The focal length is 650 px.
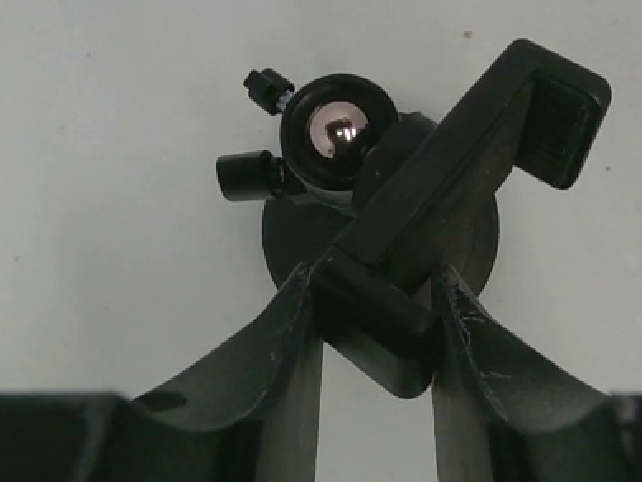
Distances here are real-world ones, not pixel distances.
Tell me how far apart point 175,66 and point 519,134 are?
245mm

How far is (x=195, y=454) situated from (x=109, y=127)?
319 millimetres

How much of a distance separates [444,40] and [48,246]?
228 millimetres

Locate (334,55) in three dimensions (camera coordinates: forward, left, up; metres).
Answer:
(0.328, -0.007, 0.096)

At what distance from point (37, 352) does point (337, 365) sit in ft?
0.497

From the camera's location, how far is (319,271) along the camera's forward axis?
116mm

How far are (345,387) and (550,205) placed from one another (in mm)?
131

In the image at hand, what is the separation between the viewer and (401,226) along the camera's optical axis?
11.4 cm

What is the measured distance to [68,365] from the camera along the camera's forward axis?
338 mm

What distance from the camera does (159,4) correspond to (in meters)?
0.347

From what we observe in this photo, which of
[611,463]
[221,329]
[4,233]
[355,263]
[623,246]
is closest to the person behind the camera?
[611,463]

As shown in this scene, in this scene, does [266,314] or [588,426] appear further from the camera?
[266,314]

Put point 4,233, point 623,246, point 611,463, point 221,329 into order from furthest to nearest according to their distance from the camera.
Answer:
point 4,233 > point 221,329 > point 623,246 > point 611,463

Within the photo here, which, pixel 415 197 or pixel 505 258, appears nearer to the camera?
pixel 415 197

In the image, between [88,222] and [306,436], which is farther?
[88,222]

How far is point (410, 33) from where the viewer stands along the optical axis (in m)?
0.322

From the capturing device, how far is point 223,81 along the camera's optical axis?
1.105ft

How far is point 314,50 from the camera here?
1.082 feet

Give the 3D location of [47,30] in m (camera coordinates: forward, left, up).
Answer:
(0.356, 0.148, 0.115)

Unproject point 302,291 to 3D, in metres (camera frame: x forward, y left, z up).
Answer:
(0.126, 0.003, -0.009)

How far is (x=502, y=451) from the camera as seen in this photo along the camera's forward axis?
0.183 feet

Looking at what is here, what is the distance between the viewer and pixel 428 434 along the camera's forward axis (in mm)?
305

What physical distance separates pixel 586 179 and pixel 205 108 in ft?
0.643
